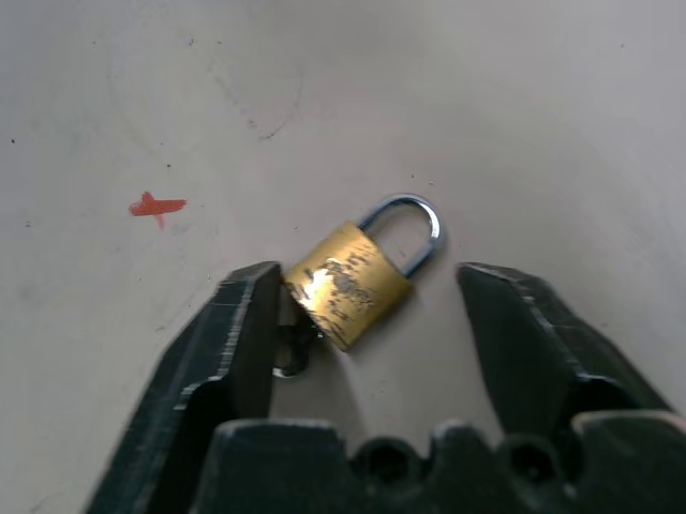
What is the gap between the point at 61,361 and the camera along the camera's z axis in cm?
10.6

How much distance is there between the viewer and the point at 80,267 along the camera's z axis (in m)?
0.112

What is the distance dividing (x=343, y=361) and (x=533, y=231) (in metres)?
0.058

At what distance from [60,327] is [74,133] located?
57 mm

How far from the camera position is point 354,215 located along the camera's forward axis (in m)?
0.111

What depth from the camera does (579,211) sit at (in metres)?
0.107

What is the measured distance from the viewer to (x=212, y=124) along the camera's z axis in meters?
0.121

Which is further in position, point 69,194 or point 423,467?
point 69,194

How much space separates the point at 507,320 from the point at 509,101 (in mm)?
65

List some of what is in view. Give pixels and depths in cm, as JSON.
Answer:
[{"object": "key", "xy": [289, 359], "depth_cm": 10.3}, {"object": "brass padlock", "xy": [349, 283], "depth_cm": 9.7}]

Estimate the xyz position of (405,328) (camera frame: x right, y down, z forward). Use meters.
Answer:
(0.016, 0.018, 0.103)

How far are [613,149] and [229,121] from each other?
0.104 meters

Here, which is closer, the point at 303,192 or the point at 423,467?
the point at 423,467

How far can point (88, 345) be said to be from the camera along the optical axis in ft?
0.351

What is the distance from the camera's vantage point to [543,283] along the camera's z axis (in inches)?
3.13

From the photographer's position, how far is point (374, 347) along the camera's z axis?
4.02 inches

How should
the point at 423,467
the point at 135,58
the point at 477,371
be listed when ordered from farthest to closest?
the point at 135,58
the point at 477,371
the point at 423,467

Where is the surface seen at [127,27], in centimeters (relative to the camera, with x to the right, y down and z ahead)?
(-6.5, -7.1, 12.9)
